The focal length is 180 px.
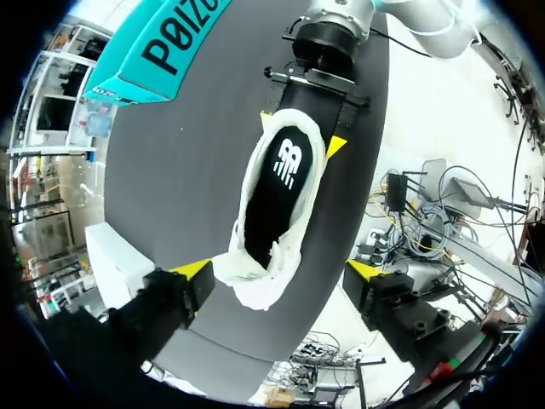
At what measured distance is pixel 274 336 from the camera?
0.319 m

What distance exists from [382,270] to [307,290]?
32.95 inches

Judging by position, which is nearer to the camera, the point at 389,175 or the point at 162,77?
the point at 162,77

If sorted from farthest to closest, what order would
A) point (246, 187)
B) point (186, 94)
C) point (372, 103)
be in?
point (186, 94), point (372, 103), point (246, 187)

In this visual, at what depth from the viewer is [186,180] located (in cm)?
30.5

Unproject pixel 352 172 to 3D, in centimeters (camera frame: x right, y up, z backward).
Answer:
(11.6, 4.2, -25.1)

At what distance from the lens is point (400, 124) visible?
85.4 centimetres

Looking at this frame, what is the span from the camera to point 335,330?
1.101 m

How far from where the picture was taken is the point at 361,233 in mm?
872

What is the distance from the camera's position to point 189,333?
379 mm

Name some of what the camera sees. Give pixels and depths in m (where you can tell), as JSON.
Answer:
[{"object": "dark insole", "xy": [289, 166], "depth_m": 0.223}, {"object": "shoe", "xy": [256, 282]}]

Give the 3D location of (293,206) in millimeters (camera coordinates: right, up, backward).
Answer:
(22, -8, -235)

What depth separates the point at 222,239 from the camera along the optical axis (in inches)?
12.02

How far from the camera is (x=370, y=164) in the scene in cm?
24.5

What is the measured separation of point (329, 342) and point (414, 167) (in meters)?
1.470

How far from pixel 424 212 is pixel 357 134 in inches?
33.99

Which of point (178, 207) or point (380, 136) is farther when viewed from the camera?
point (178, 207)

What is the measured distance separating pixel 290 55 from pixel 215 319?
57.3 cm
